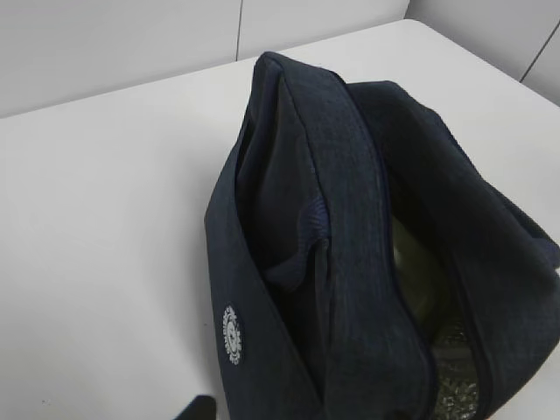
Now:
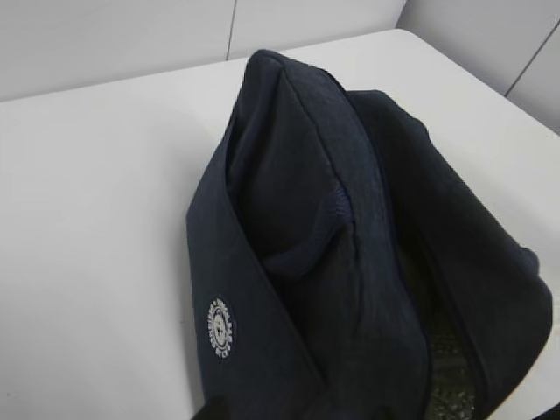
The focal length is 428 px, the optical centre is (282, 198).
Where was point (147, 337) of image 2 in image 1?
[170, 340]
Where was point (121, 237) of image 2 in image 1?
[140, 242]
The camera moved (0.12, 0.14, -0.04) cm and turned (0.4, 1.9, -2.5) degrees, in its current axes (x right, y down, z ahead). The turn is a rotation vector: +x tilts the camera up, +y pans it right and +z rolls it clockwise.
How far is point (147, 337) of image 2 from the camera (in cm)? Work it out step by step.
Same point in image 1: (170, 340)
Lens distortion: small
Corrected for the turn = (170, 340) rotated by (-0.4, -1.9, 2.5) degrees = (148, 339)
Shift in y = 339 - 337 = 2 px, too small to triangulate
Estimated depth: about 33.5 cm
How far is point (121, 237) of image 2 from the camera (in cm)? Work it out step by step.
Same point in image 1: (140, 242)
Lens distortion: small
Corrected for the turn = (140, 242) rotated by (-0.4, -1.9, 2.5) degrees = (122, 239)
Shift in y = 239 - 237 = 2 px, too small to triangulate
Estimated depth: about 37.9 cm
